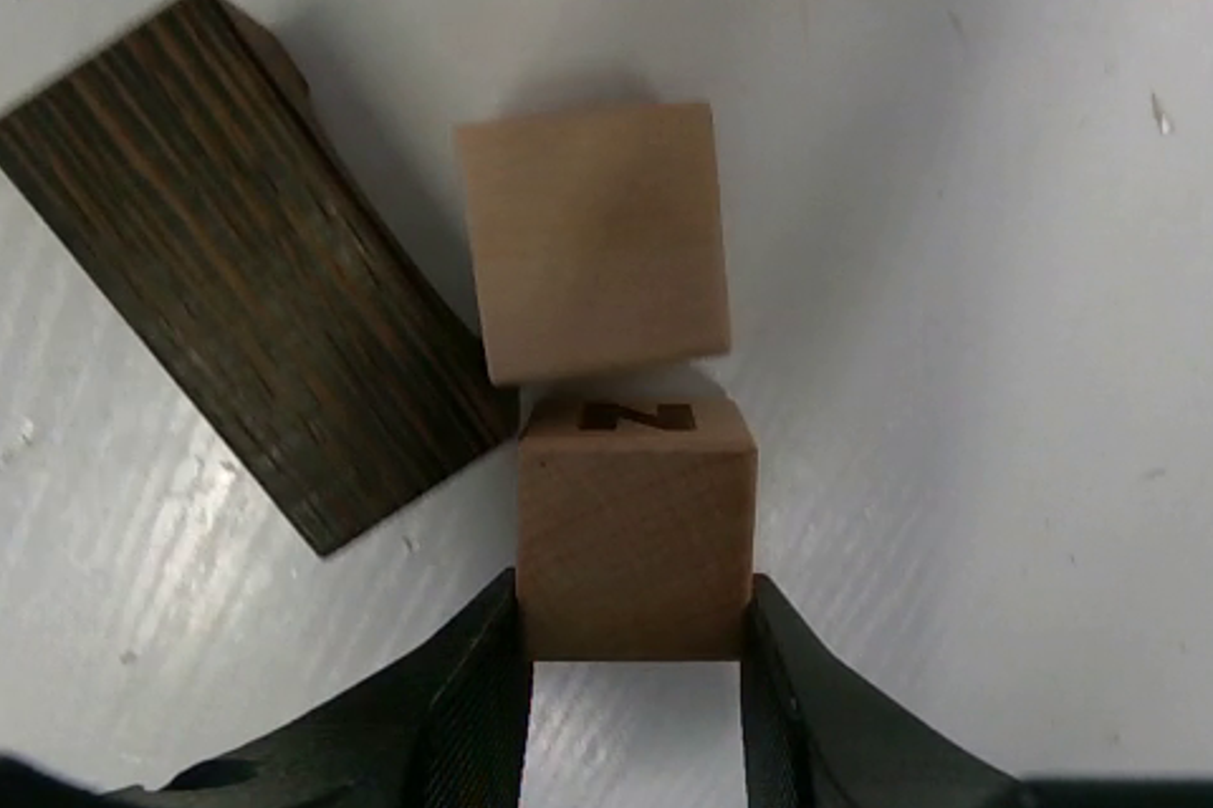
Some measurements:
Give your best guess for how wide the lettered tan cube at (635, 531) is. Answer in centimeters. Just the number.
3.0
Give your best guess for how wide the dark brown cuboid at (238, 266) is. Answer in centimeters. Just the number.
3.0
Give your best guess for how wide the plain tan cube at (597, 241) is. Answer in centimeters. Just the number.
2.9
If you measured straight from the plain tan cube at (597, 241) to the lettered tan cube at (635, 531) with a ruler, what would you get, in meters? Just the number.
0.036
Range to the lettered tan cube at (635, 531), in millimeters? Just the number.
126
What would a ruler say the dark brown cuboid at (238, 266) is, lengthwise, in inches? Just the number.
2.3
